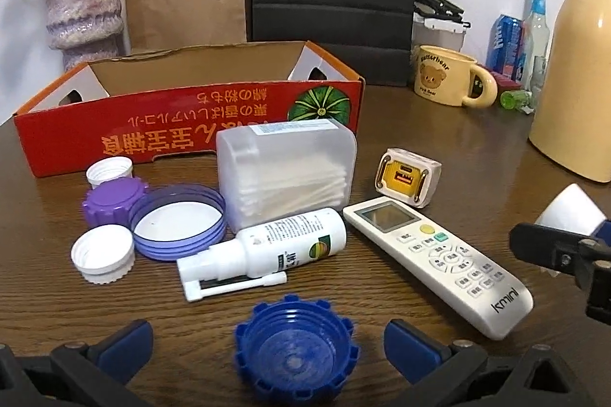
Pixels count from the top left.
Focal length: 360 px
Q: If the remote and the blue ribbed cap at (296, 361) were packed into a tray keeping their left-to-right order from the photo, which end would the remote go in, right or left?
(1) left (2) right
A: 2
Q: If this photo were rotated 90 degrees counterclockwise, would the blue ribbed cap at (296, 361) end up below or above the remote?
(1) above (2) below
A: 2
Q: If this photo were cut into a left photo and a right photo, which one, left or right, would the red cardboard box at (194, 128) mostly fit into?
(1) right (2) left
A: 2
Q: With a dark bar growing down from the image's top, would the blue ribbed cap at (296, 361) stay uncovered longer than the remote?
(1) no (2) yes
A: 2
